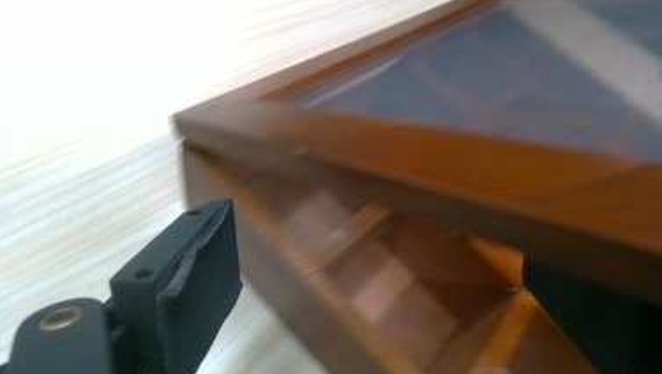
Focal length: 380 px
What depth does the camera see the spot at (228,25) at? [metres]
0.270 metres.
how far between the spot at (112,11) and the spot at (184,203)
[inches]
5.9 inches.
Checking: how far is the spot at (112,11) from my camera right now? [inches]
9.7 inches.
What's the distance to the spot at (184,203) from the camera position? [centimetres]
18.6 centimetres.
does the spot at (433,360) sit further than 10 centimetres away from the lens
Yes.
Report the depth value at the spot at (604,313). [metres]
0.065 metres.
